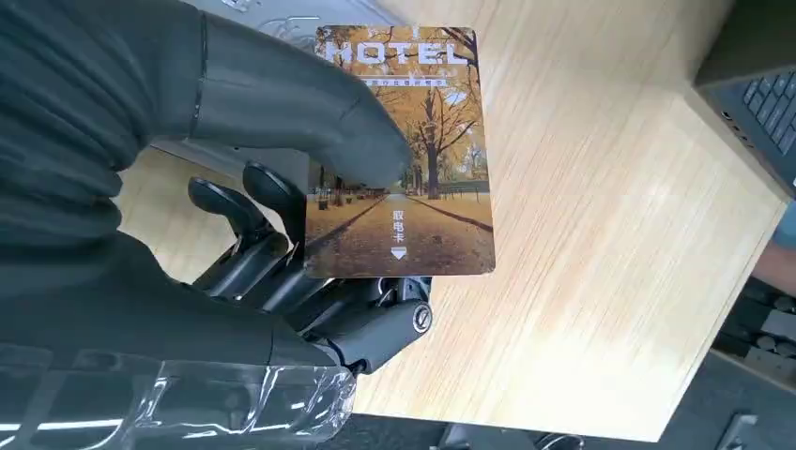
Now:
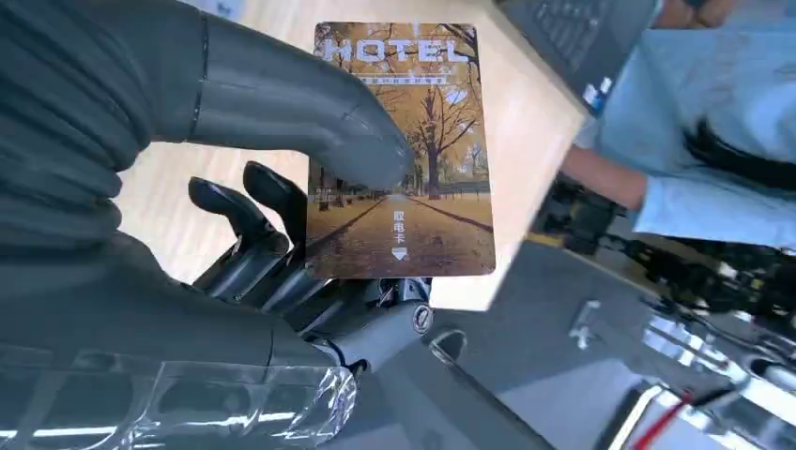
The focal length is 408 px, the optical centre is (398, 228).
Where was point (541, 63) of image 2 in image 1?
[739, 147]
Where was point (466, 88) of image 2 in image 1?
moved
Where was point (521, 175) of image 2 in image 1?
[709, 277]
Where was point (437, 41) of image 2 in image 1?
moved
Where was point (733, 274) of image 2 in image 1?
out of view
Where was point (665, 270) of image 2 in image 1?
out of view
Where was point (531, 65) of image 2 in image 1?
[728, 150]
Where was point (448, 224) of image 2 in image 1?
moved
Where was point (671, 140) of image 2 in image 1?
out of view
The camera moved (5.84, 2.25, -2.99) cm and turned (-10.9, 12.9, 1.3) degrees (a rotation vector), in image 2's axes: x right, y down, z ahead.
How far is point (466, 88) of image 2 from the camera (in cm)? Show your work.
Same point in image 1: it moved, so can't triangulate
Depth ~ 12.8 cm
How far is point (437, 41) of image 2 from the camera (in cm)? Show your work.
Same point in image 1: it moved, so can't triangulate
Depth ~ 13.2 cm
